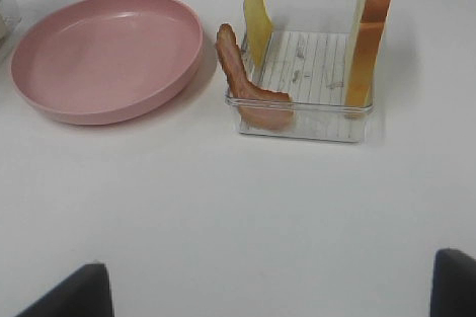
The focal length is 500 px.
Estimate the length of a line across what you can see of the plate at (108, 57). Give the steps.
Actual size ~ 19.9 cm
Edges: (14, 82), (202, 35)
Size in pixels = sqrt((202 - 14)**2 + (82 - 35)**2) = 194 px
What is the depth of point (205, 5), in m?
0.64
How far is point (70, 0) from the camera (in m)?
0.66
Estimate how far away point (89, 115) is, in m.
0.48
